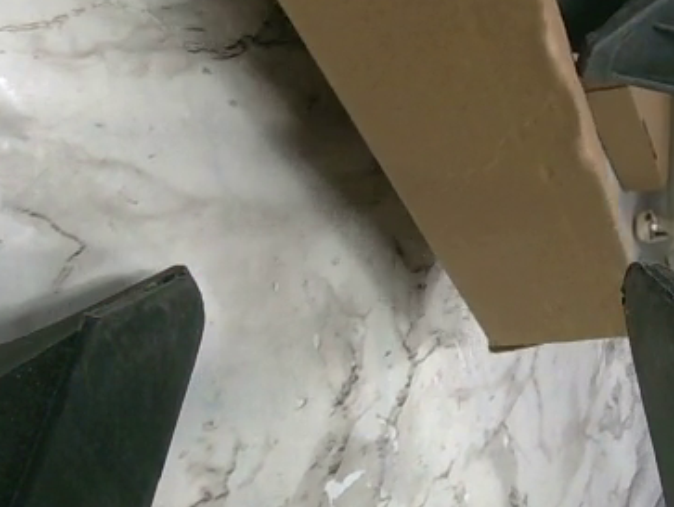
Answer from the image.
Tell me if the point at (548, 272) is farther away than the point at (515, 459). (yes/no)
Answer: No.
Please estimate how far the point at (548, 272) lies from the point at (515, 459).
Answer: The real-world distance between the point at (548, 272) and the point at (515, 459) is approximately 6.4 in.
how far away is the point at (396, 409) from the camera in this shot
Answer: The depth at the point at (396, 409) is 9.6 in.
For this image, is the point at (220, 246) less than 11 in away from the camera? (yes/no)
Answer: Yes.
What distance is the point at (348, 441) from the camera at?
Answer: The photo places the point at (348, 441) at a depth of 8.7 in.
